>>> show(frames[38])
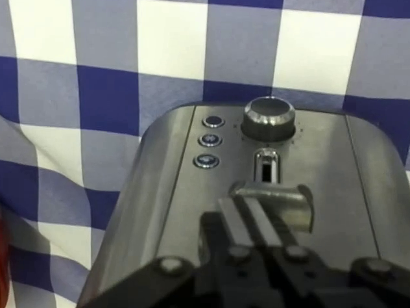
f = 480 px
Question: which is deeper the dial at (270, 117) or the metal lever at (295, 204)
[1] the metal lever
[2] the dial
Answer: 2

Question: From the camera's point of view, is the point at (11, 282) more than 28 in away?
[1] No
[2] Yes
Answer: 1

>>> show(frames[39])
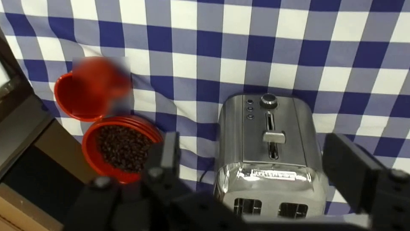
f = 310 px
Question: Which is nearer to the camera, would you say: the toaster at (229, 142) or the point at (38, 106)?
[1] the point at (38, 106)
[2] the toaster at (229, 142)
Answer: 2

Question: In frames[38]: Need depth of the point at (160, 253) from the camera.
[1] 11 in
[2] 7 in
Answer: 2

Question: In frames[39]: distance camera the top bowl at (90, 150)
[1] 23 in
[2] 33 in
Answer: 1

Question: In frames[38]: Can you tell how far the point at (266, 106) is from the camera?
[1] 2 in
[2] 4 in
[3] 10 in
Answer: 3

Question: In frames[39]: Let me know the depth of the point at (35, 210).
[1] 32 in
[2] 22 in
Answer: 1

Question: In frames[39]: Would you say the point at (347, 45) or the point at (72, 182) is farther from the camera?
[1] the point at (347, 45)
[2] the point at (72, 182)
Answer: 2

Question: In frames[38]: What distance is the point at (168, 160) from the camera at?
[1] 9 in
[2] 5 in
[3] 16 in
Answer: 1

